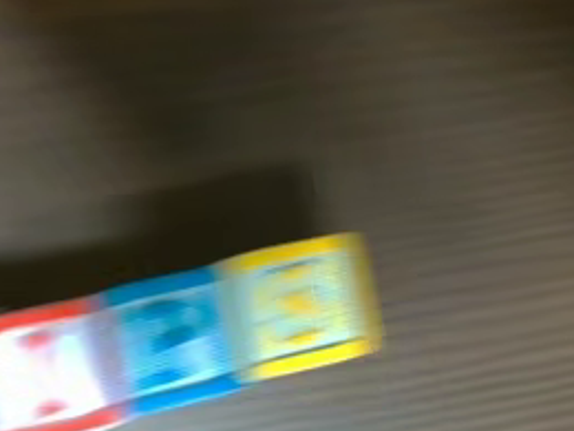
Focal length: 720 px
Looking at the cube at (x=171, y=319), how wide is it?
about 2.4 cm

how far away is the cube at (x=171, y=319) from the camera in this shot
about 16.6 cm

